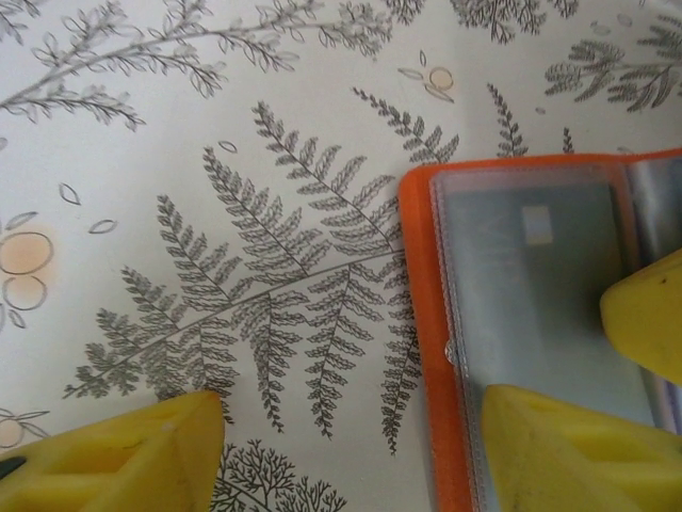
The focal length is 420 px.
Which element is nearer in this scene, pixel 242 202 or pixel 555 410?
pixel 555 410

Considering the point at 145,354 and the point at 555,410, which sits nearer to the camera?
the point at 555,410

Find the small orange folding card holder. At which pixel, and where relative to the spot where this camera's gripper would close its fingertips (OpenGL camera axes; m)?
(512, 309), offset (0.043, 0.020, -0.017)

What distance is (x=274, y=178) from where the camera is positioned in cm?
11.6

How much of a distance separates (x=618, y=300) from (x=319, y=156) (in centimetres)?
8.6

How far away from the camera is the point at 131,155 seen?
0.112m

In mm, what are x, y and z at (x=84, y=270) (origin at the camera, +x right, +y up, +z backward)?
(-67, -4, -106)

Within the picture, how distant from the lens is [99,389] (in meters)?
0.102

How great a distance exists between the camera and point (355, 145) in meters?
0.121

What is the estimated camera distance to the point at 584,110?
13.4cm

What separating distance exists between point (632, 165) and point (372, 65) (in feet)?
0.274

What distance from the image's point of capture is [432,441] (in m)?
0.110

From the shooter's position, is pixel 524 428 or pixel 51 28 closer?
pixel 524 428

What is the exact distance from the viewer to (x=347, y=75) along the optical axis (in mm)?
124

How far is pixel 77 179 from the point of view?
109mm

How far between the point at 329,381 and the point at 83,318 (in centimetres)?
6.5

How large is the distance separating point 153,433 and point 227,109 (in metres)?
0.086

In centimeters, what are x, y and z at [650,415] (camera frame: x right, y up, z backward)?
(8.4, -4.4, -11.3)
